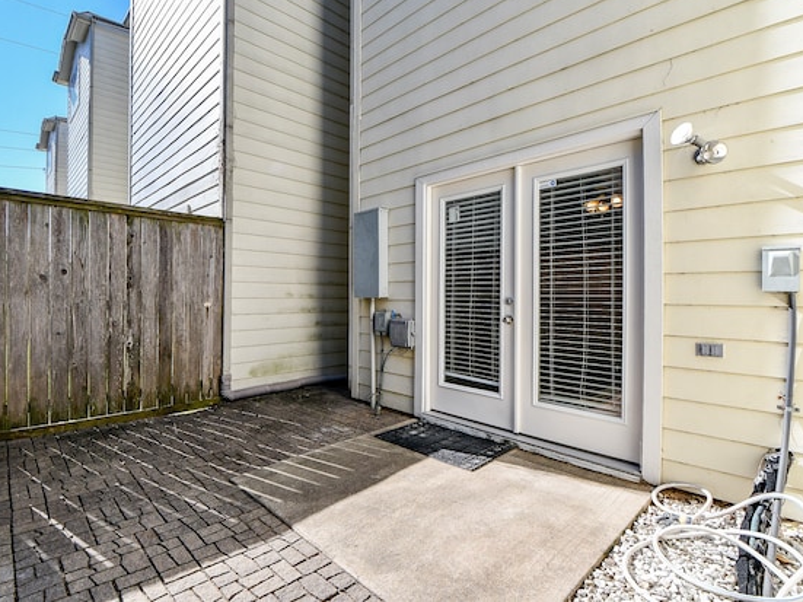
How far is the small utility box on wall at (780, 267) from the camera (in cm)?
194.2
